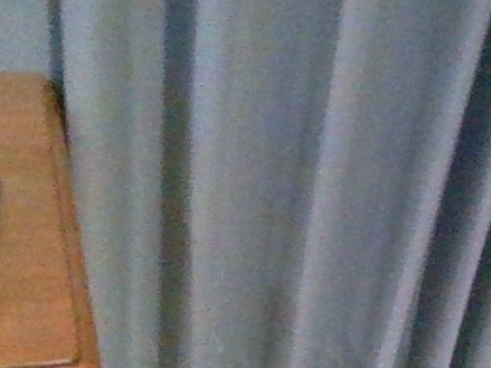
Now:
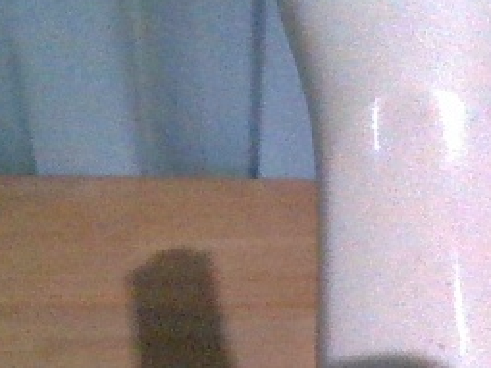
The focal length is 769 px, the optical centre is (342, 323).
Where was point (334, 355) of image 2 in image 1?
moved
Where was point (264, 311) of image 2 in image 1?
out of view
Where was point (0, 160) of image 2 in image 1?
out of view
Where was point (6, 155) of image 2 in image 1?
out of view
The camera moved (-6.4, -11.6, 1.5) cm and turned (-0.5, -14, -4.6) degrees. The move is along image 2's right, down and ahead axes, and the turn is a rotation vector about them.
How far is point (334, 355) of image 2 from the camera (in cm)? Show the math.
Match in image 1: it moved, so can't triangulate
Depth ≈ 7.7 cm
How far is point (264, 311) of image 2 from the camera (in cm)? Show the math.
Match in image 1: out of view, so can't triangulate
Depth ≈ 55.6 cm
